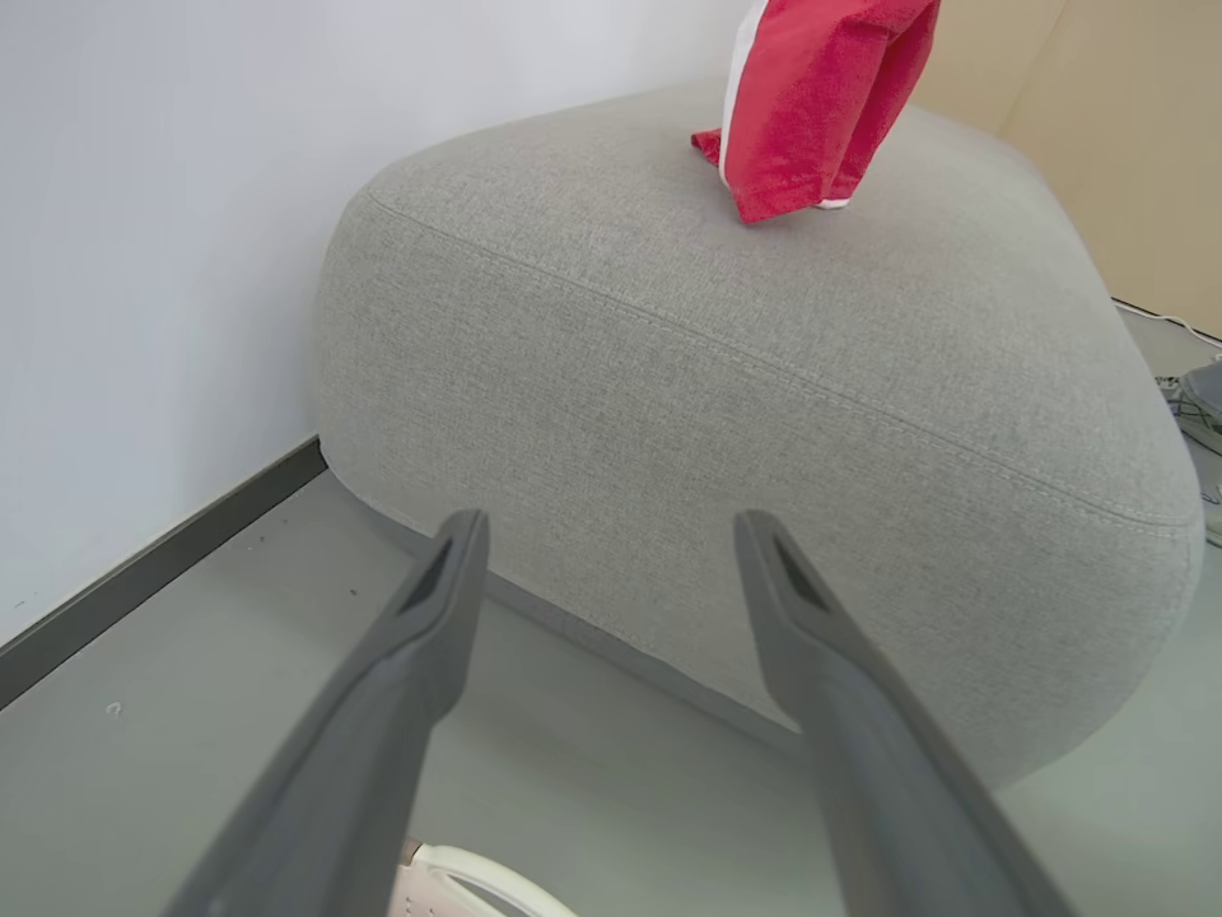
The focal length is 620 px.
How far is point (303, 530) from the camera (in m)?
0.572
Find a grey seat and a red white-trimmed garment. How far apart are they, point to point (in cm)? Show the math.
Grey seat: pixel (621, 367), depth ≈ 33.0 cm
Red white-trimmed garment: pixel (831, 55), depth ≈ 30.3 cm
Offset across the image ≈ 18.4 cm
Depth offset = 33.0 − 30.3 = 2.7 cm
Distance = √(offset across the image² + depth offset²) = √(18.4² + 2.7²) = 18.6 cm
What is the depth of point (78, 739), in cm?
40.0
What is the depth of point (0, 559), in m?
0.379
